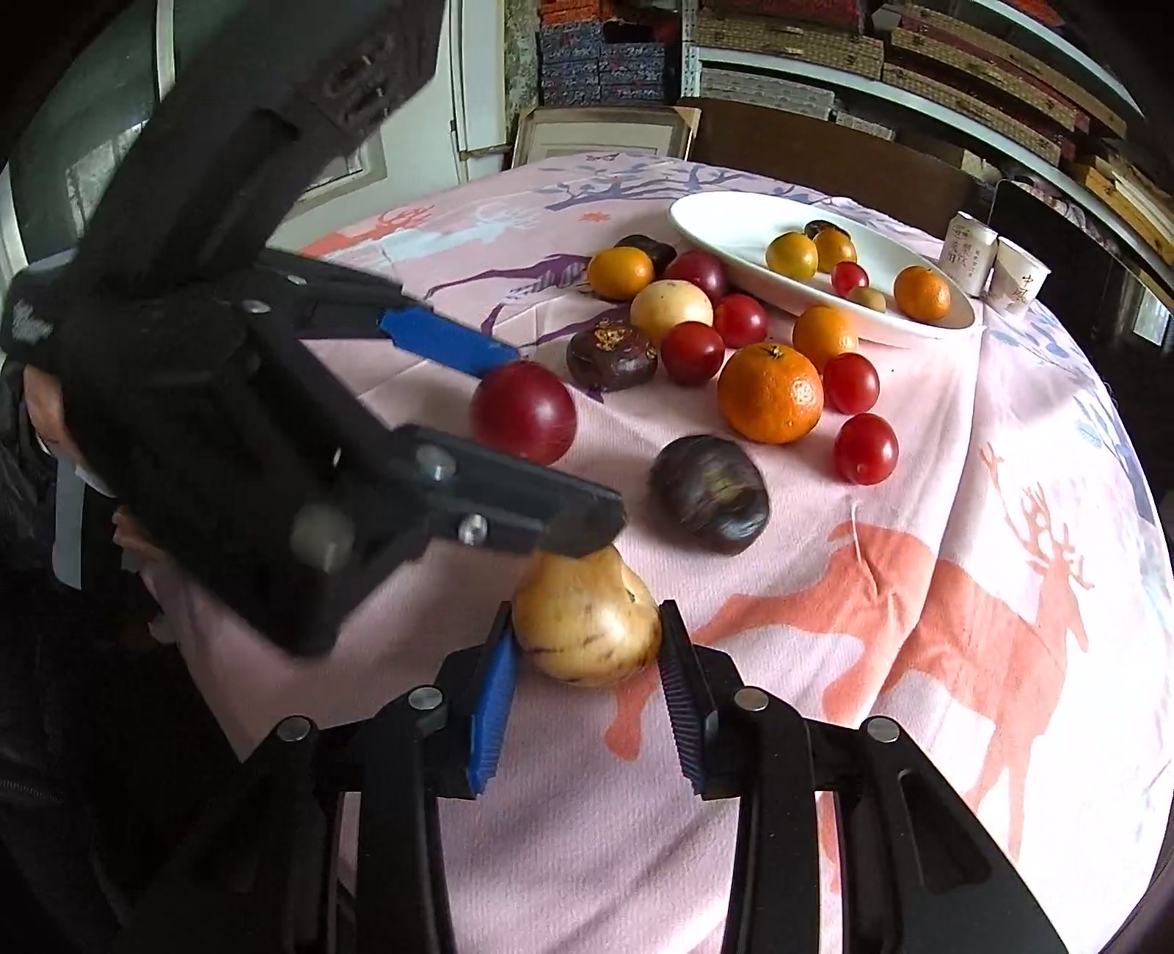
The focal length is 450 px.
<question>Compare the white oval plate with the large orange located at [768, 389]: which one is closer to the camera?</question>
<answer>That would be the large orange.</answer>
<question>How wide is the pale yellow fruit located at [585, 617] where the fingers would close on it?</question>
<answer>3.6 centimetres wide.</answer>
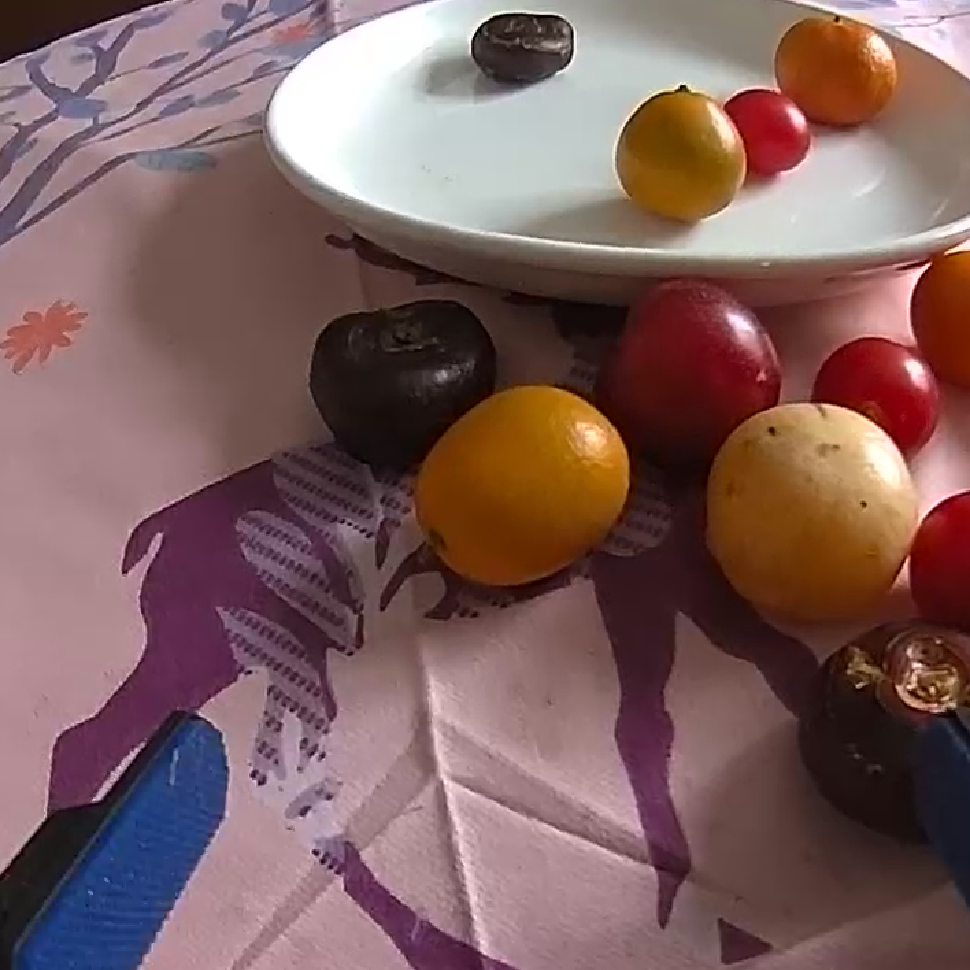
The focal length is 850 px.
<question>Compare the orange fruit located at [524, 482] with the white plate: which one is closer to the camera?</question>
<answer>That would be the orange fruit.</answer>
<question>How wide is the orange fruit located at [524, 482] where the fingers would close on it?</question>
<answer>4.0 centimetres wide.</answer>
